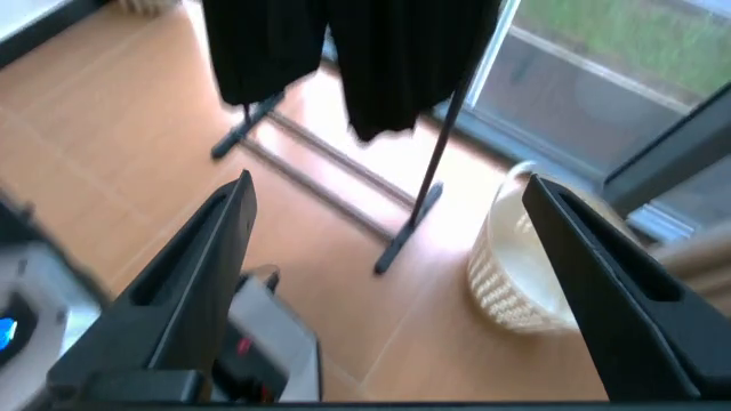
Q1. does the spot at pixel 462,347 sit closer to the lens than the spot at pixel 5,115 does
A1. yep

Q2. does the spot at pixel 448,185 sit closer to the lens than the spot at pixel 423,378 does
A2. nope

Q3. What is the Euclidean distance between the spot at pixel 105,99 and the spot at pixel 71,102 (cm)? No need to be exact. Just the number.
A3. 13

Q4. what is distance of the spot at pixel 71,102 to the camera
Answer in cm. No need to be exact. Just the number.
A4. 142

Q5. Report the depth value at the spot at pixel 327,133. Answer in cm. No need to be exact. Just the number.
A5. 138

Q6. Where along the depth axis is the spot at pixel 105,99, counting from the camera (cm)? No need to be exact. Just the number.
A6. 142

Q7. Give an estimate of the distance between the spot at pixel 448,185 and the spot at pixel 327,133. Answer in cm. No need to be exact. Just the number.
A7. 49

